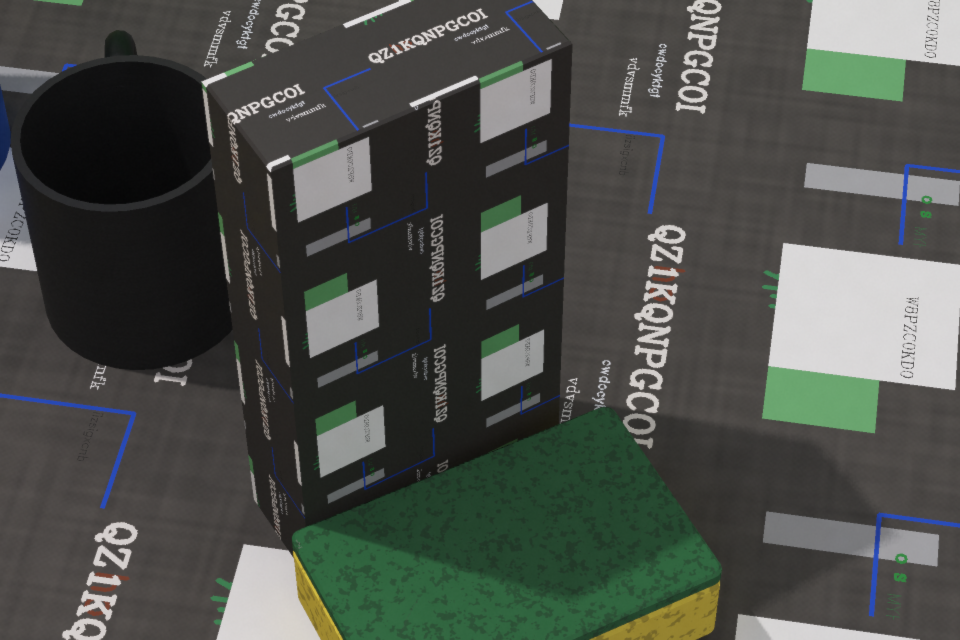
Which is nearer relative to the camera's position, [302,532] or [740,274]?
[302,532]

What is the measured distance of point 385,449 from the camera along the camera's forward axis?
71.5 cm

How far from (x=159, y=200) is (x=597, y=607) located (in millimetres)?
185

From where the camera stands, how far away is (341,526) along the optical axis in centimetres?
71.8

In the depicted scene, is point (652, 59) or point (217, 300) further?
point (652, 59)

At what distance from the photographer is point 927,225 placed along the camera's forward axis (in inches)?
33.12

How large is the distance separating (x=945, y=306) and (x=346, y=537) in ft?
0.762

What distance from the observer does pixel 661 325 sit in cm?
81.2

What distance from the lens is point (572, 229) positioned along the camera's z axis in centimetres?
84.0

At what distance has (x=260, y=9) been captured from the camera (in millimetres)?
914

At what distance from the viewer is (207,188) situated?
2.476ft

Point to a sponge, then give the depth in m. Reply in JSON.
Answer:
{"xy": [517, 550], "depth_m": 0.712}

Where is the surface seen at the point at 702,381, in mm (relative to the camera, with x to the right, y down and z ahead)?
(73, 20, 796)

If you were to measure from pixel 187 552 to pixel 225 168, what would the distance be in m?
0.162

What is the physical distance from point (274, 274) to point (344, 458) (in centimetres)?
8.7

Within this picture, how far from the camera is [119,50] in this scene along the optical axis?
2.624 ft

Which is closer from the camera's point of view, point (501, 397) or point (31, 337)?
point (501, 397)

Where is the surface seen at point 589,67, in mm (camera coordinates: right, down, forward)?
(41, -93, 893)
